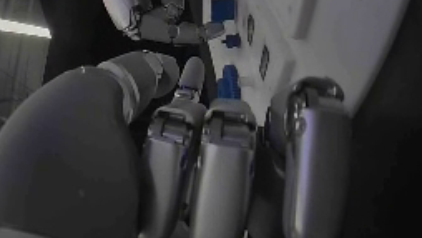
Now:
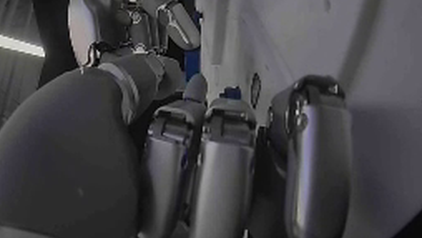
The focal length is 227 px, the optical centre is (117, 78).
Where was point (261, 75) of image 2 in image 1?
[254, 15]
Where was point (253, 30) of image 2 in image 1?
out of view
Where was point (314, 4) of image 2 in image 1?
out of view
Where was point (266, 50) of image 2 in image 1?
out of view
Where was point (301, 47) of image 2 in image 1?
out of view
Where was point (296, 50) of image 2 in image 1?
out of view
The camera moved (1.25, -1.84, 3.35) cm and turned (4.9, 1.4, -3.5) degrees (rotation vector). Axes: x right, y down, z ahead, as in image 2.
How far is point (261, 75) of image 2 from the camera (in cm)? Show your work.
Match in image 1: (254, 15)
Lens distortion: too large to triangulate
Depth by eye ≈ 13.4 cm
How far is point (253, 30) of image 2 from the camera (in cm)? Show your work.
Match in image 1: out of view, so can't triangulate
Depth by eye ≈ 14.9 cm
